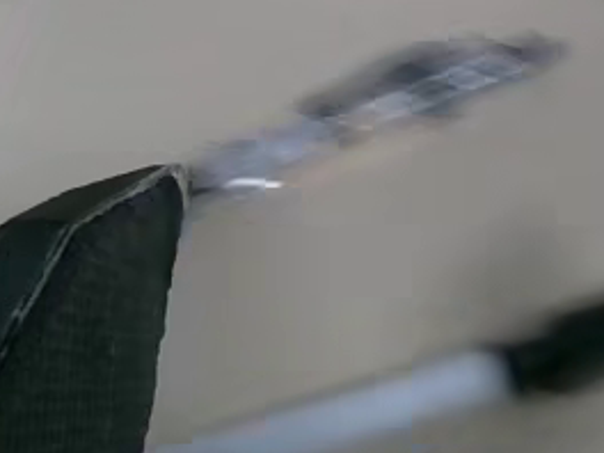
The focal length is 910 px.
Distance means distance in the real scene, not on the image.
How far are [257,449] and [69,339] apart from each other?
0.243ft

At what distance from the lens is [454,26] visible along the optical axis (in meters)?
0.188

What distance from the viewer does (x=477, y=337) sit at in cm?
15.1

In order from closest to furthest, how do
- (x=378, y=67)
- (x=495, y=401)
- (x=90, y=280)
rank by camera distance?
(x=90, y=280) → (x=495, y=401) → (x=378, y=67)

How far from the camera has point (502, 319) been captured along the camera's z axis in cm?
15.2

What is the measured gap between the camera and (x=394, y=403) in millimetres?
147

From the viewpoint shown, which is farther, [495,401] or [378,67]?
[378,67]

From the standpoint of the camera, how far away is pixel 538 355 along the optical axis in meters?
0.143

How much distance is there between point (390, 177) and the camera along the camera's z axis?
0.170 meters

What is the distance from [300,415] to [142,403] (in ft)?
0.191

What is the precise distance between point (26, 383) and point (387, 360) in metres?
0.089

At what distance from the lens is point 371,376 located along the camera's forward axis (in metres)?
0.150

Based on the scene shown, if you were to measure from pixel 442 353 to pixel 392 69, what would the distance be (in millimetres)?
63

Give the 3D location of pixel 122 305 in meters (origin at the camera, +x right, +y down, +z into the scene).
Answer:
(-0.016, 0.007, 0.088)

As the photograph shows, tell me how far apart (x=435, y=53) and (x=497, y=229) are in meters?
0.044

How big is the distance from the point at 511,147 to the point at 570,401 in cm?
5.1

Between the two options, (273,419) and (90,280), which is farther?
(273,419)

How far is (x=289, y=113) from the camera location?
182 millimetres

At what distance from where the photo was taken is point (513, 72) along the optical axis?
17.9 cm

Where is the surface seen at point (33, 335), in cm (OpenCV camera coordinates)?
(-1.9, 0.8, 7.0)

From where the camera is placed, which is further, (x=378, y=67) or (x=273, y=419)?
(x=378, y=67)

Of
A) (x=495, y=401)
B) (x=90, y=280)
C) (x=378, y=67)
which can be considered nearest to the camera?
(x=90, y=280)

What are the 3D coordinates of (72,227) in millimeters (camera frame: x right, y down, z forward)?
(-19, 0, 78)
